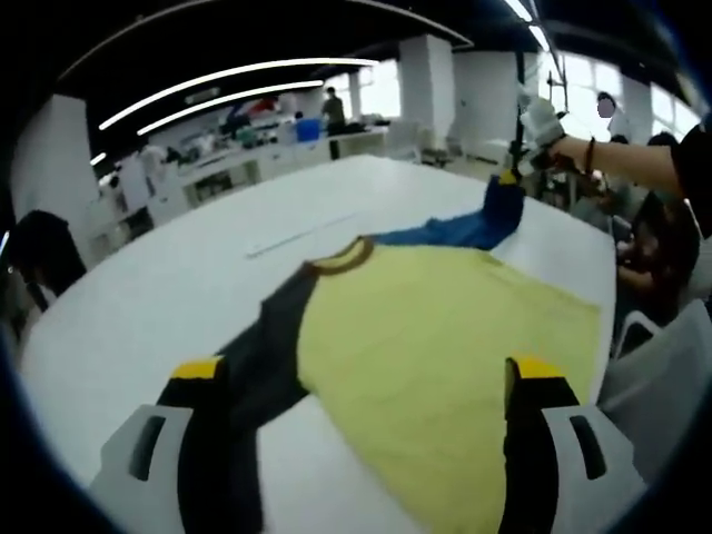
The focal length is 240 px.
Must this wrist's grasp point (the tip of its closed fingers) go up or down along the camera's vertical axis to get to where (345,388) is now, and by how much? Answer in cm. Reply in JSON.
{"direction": "down", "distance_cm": 7.4}

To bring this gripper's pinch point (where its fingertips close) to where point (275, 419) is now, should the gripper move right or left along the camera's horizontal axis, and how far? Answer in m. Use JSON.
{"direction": "left", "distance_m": 0.085}

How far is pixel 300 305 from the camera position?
30.6 centimetres

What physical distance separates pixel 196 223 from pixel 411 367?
0.783m

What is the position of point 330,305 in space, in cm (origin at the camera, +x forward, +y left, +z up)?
(30.2, 4.5, -5.8)

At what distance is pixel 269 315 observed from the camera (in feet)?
0.961

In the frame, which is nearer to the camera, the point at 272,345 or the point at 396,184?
the point at 272,345

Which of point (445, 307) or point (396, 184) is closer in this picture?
point (445, 307)

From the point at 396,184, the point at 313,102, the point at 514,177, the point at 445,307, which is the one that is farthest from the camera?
the point at 313,102

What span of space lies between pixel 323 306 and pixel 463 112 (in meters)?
5.197

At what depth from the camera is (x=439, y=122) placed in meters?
3.621

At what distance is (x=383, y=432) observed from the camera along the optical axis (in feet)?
0.551

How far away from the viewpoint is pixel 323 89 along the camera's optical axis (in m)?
5.337

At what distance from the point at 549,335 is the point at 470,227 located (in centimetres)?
26.6

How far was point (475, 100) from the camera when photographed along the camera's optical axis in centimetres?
354.4

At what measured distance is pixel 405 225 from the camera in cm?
47.8

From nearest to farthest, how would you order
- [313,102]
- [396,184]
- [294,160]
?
[396,184]
[294,160]
[313,102]

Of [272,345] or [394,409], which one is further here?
[272,345]

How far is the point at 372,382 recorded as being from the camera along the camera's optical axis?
0.695 ft

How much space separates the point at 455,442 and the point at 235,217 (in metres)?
0.720

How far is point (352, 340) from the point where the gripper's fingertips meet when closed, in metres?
0.134

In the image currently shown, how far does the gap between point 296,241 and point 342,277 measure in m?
0.163

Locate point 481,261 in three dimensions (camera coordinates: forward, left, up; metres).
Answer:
(0.349, -0.187, -0.002)

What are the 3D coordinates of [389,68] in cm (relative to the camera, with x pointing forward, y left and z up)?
(411.3, -57.3, 446.1)

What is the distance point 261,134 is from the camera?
15.600 ft

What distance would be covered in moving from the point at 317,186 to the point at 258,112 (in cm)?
599.7

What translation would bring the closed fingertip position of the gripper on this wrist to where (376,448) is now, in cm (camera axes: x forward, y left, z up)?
(3.0, -1.2, -11.0)
